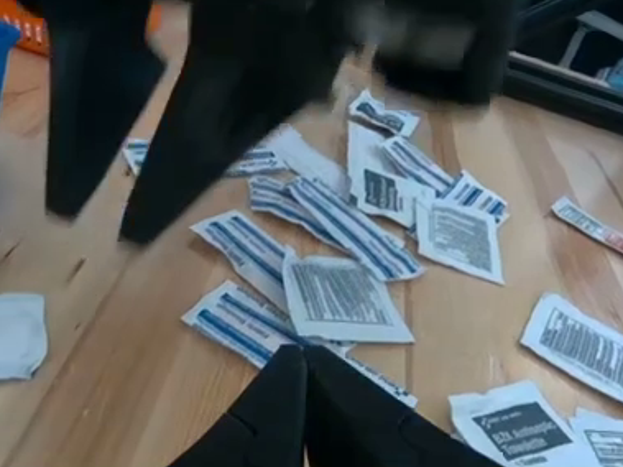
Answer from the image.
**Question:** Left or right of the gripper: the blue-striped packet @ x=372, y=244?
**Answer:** right

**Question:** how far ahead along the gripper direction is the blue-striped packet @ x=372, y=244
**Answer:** around 166 millimeters

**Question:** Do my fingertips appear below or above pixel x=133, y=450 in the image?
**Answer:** above

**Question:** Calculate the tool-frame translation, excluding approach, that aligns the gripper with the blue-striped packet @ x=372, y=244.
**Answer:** 48 millimeters right, 21 millimeters down

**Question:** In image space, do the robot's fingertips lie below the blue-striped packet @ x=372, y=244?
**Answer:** yes

